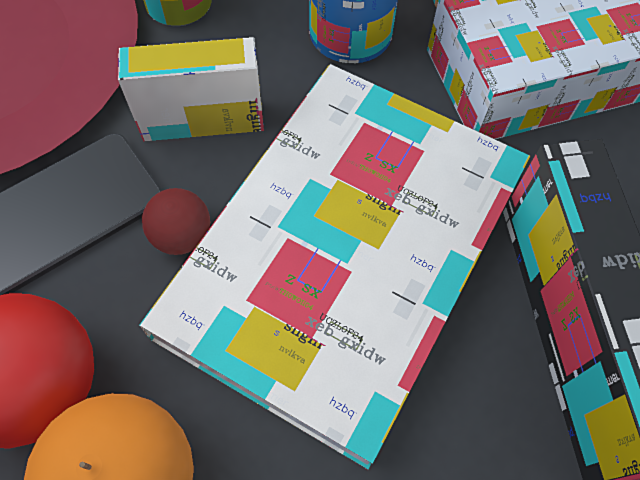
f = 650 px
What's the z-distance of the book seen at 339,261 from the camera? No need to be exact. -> Around 397 mm
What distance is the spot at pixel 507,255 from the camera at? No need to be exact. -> Around 433 mm
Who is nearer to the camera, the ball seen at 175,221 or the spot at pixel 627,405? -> The spot at pixel 627,405
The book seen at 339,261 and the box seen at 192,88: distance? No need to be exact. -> Around 149 mm
